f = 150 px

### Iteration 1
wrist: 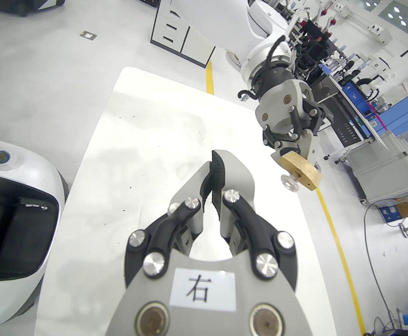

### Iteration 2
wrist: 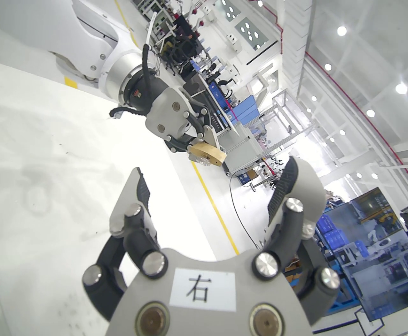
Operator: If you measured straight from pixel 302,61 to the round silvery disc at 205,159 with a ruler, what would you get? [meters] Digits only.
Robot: 6.48
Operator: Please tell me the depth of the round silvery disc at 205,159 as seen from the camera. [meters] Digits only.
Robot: 0.21
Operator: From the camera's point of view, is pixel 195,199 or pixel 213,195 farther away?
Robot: pixel 213,195
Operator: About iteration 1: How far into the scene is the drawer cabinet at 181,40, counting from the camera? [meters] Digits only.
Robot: 1.85
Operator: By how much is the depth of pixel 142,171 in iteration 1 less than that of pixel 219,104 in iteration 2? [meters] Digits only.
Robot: 2.70
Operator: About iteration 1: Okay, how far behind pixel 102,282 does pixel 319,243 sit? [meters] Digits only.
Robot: 1.33
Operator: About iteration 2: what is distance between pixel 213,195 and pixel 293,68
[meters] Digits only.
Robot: 5.39
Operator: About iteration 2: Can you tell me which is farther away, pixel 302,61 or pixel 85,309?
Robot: pixel 302,61
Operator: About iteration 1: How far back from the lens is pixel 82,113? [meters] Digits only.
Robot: 1.06
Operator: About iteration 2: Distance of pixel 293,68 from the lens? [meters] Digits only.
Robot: 4.89
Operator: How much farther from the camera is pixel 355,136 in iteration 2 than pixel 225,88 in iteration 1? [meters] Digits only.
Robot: 2.60
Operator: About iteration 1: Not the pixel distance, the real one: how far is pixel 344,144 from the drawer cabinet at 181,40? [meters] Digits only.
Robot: 3.09
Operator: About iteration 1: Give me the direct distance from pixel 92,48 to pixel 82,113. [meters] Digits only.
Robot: 0.88
